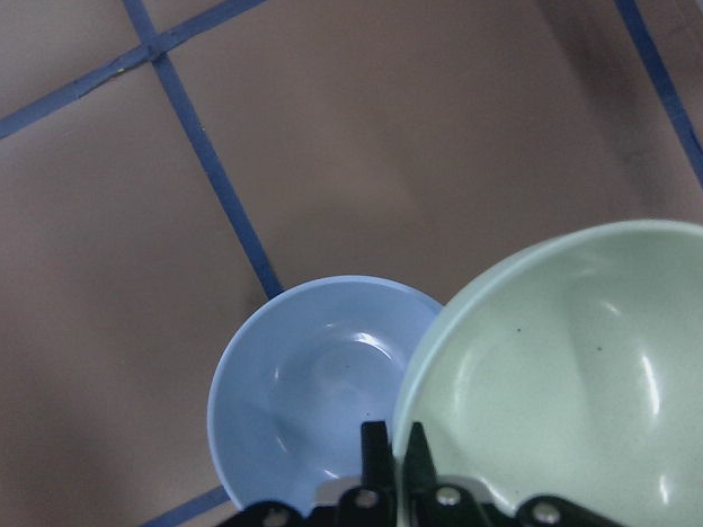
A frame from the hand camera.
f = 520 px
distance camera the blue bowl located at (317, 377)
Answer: 0.281 m
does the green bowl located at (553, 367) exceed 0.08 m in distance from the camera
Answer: Yep
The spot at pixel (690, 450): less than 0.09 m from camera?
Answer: Nope
